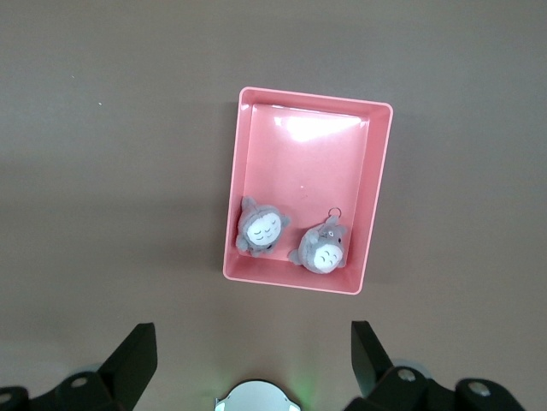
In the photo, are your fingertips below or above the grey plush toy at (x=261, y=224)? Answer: Below.
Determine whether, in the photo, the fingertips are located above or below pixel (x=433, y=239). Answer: Below.
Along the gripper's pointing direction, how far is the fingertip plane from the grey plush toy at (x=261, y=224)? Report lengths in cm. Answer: About 42.5 centimetres.
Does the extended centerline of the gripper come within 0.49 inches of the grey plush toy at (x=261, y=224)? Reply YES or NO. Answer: NO
